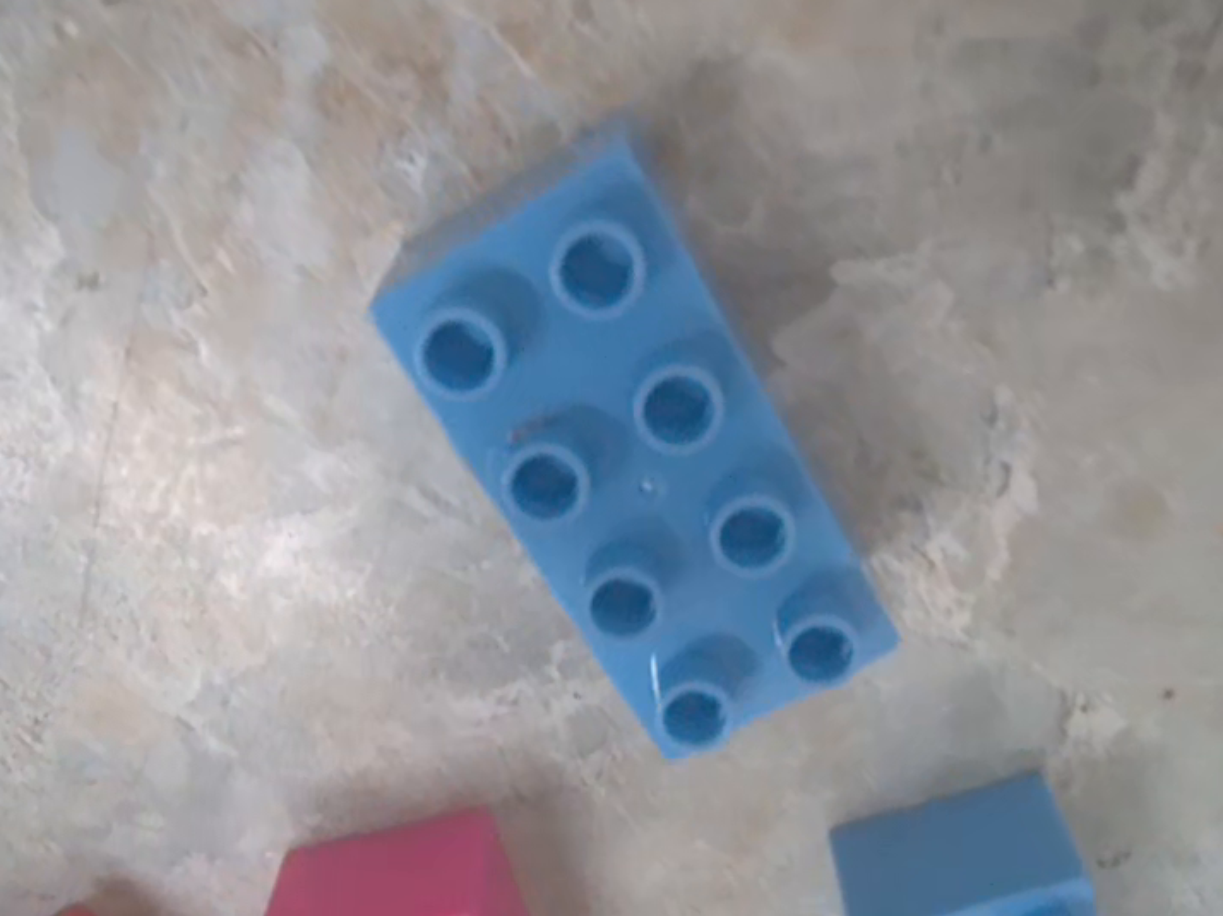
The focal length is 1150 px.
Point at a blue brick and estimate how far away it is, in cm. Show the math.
Pixel: (545, 310)
Edges: (506, 518), (762, 382)
Size in the image = √((762 - 506)² + (518 - 382)²) = 290 px
True size ≈ 3.1 cm
Distance from the camera = focal length × true size / size in the image = 1150 × 3.1 / 290 = 12.3 cm
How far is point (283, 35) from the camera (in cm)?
12.8
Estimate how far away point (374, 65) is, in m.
0.13
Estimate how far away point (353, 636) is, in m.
0.16
